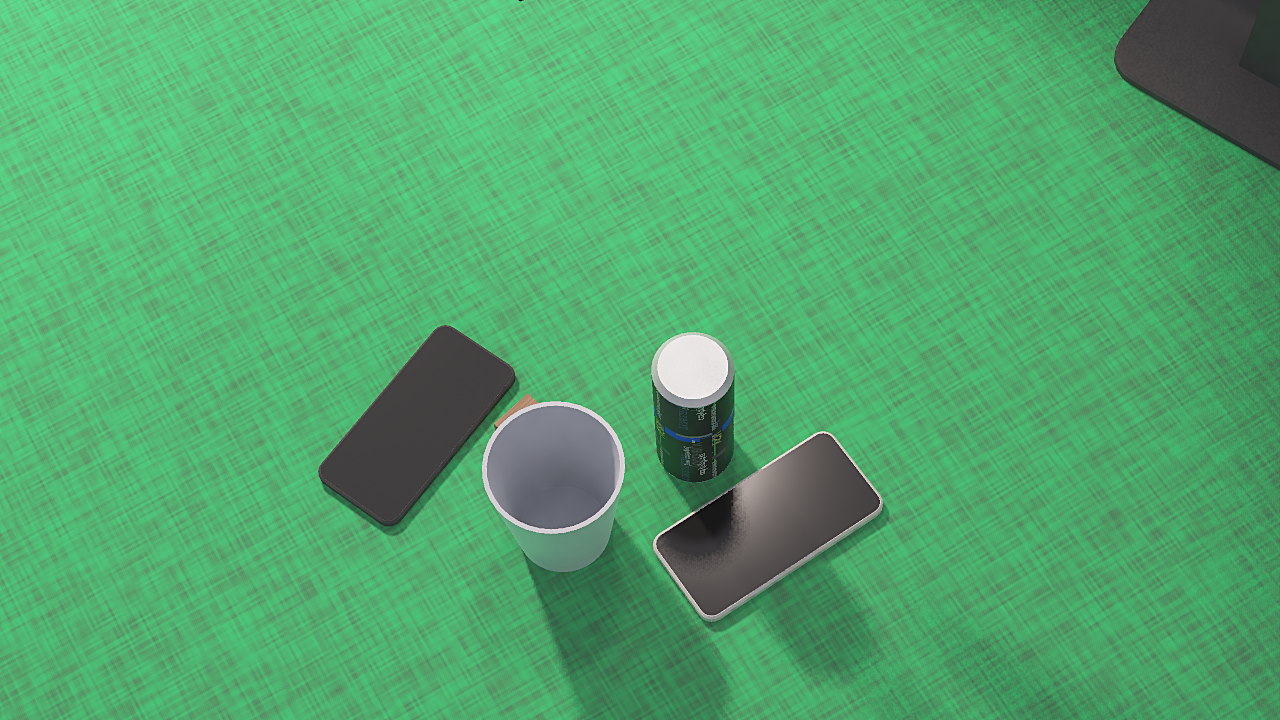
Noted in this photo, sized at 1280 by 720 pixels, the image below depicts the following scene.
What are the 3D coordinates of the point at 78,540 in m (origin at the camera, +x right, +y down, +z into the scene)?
(-0.383, 0.123, 1.601)

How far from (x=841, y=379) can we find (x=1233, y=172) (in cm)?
32.9

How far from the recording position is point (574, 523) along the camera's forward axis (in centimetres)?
159.0

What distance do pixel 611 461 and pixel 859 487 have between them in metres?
0.18

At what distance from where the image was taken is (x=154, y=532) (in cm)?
160.2

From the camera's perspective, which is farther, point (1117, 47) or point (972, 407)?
point (1117, 47)

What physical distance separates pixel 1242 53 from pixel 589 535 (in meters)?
0.62

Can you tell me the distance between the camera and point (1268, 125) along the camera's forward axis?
1.70 meters

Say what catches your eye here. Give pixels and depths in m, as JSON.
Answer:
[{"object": "cup", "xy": [556, 482], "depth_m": 1.597}]

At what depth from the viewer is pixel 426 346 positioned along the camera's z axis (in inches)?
64.80

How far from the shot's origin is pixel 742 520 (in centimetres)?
158.3

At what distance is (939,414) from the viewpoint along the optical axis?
1.62m

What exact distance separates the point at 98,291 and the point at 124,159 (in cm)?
10.9

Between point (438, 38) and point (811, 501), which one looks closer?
point (811, 501)

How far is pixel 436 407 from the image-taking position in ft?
5.33

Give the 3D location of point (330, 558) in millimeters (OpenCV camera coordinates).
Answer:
(-209, 134, 1590)

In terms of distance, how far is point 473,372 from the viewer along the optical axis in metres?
1.64

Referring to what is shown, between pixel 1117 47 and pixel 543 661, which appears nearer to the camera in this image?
pixel 543 661
